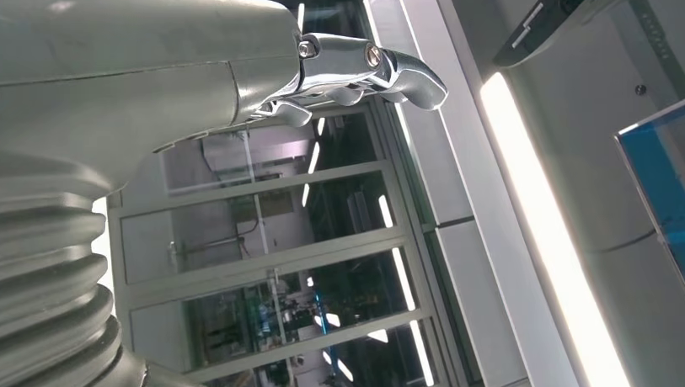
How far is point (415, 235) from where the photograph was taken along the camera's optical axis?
8.846 feet

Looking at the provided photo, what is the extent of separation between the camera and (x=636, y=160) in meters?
1.251

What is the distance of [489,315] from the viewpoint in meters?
2.384

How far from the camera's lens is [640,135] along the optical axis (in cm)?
127.2

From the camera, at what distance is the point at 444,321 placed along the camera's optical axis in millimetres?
2526

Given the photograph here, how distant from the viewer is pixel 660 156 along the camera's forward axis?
4.106 feet

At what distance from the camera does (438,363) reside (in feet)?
8.029

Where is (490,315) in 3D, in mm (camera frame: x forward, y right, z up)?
(2382, 987, -817)

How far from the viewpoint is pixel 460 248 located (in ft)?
8.231

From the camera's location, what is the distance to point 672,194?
1221mm
